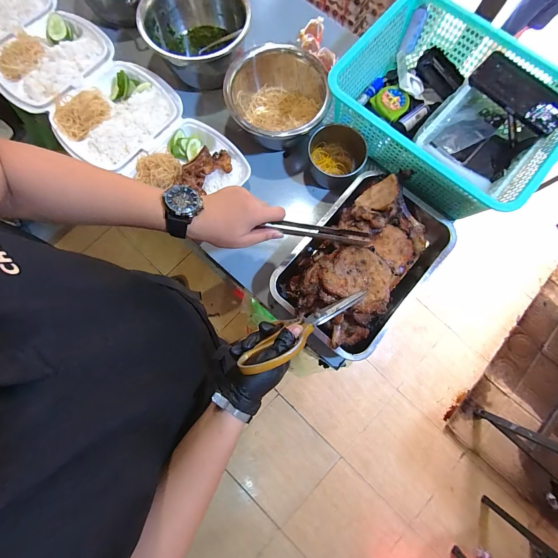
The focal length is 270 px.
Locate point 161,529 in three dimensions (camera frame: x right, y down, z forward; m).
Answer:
(-0.126, 0.268, 0.294)

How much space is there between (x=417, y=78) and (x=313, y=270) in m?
0.47

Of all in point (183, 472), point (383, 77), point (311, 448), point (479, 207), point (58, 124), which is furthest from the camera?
point (311, 448)

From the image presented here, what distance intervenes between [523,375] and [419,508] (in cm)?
78.2

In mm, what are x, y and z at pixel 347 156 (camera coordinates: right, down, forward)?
(142, -252, 565)

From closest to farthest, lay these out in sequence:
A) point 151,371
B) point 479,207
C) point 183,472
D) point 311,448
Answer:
point 151,371, point 183,472, point 479,207, point 311,448

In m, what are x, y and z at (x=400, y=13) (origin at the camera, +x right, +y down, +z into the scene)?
(0.230, -0.503, 0.520)

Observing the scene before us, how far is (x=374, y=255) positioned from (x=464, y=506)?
4.860 feet

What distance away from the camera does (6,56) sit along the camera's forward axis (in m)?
0.54

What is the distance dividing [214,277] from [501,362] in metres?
1.46

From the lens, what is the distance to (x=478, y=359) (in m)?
1.31

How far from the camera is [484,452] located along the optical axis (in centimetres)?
122.6

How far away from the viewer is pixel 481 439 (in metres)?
1.23

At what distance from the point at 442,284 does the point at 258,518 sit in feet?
4.41

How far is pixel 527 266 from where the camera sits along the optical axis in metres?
1.36

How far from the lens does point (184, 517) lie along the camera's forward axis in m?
0.30

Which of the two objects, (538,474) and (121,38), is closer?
(121,38)

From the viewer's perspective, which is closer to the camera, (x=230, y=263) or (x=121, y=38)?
(x=230, y=263)

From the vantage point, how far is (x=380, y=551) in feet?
3.82

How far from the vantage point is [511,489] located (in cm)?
119.4

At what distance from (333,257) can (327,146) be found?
0.27m

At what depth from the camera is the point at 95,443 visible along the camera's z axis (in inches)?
7.31
